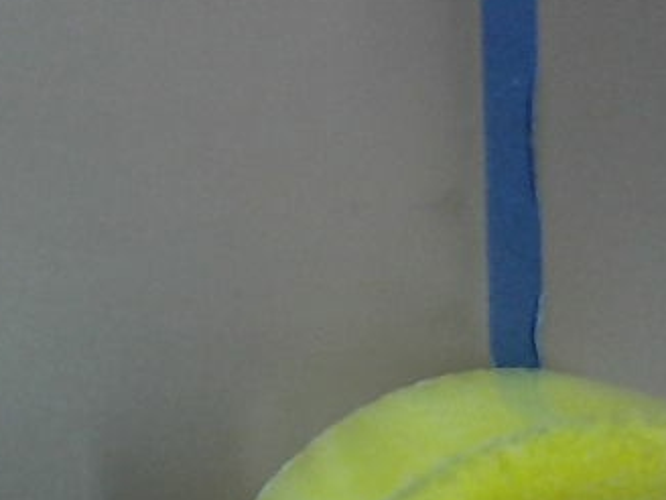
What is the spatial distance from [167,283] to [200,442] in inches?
1.13

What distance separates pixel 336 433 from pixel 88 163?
6.3cm

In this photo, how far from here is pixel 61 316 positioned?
0.523ft

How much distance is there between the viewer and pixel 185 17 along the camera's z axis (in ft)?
0.536

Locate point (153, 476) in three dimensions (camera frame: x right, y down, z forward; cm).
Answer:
(-3.2, 4.0, 16.2)

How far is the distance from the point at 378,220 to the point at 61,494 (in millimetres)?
74

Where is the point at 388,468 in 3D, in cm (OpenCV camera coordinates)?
(0.8, 3.0, 13.0)

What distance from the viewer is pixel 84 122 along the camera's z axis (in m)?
0.160

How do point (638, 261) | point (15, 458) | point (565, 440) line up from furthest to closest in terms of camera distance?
point (638, 261), point (15, 458), point (565, 440)

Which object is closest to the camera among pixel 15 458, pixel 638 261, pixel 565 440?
pixel 565 440

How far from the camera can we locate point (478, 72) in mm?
172

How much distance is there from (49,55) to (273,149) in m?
0.041

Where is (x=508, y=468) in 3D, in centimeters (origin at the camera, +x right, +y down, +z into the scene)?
(2.2, 2.7, 11.7)

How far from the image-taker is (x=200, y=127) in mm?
164

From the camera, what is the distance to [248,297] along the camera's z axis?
165 millimetres

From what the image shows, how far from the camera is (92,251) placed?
160 mm

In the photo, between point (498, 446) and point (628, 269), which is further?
point (628, 269)

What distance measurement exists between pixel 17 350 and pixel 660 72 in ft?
0.410

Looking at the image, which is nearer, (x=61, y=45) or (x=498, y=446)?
(x=498, y=446)

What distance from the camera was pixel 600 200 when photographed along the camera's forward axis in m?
0.177

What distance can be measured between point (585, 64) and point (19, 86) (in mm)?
100

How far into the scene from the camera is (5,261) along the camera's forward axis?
158mm

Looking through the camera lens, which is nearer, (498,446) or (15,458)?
(498,446)
